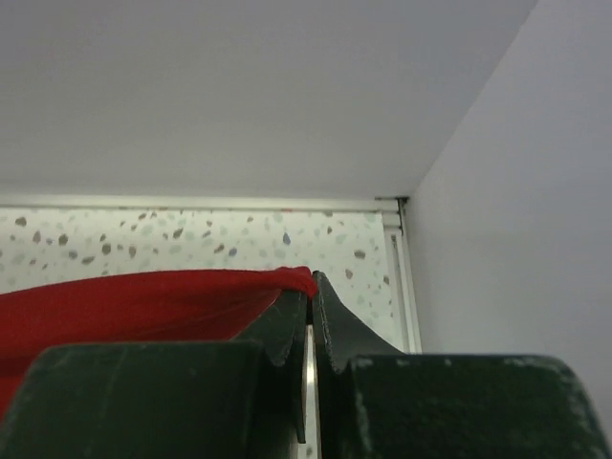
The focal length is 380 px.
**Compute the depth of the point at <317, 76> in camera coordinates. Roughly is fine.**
17in

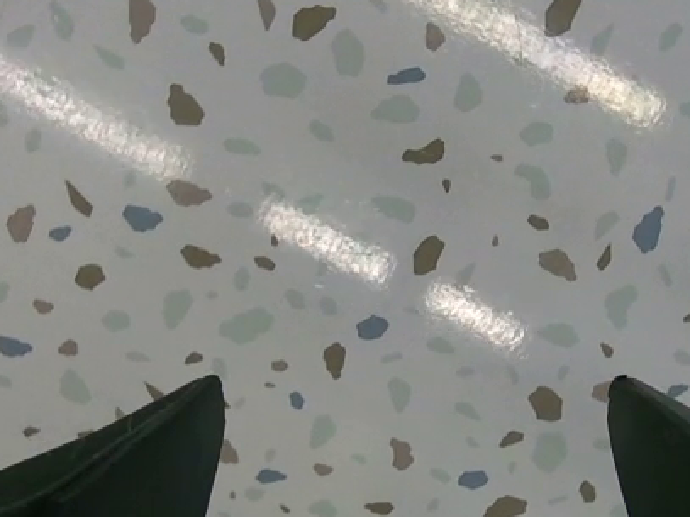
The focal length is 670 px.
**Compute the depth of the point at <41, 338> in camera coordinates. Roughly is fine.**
14in

